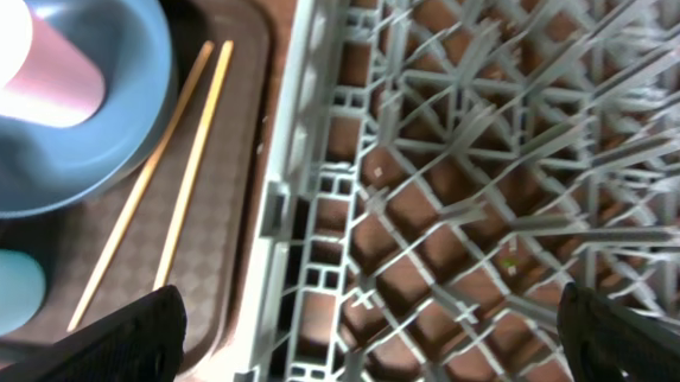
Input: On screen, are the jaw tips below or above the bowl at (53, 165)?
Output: below
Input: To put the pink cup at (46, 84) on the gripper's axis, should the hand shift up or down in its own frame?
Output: up
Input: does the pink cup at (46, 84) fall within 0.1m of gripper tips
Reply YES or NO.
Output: NO
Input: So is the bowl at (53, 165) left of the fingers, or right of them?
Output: left
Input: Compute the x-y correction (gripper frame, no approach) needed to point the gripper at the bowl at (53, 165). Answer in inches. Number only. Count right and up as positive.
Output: [-9.6, -1.8]
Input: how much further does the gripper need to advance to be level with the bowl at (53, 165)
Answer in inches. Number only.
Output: 8.0
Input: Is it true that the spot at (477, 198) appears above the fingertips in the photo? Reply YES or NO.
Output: YES
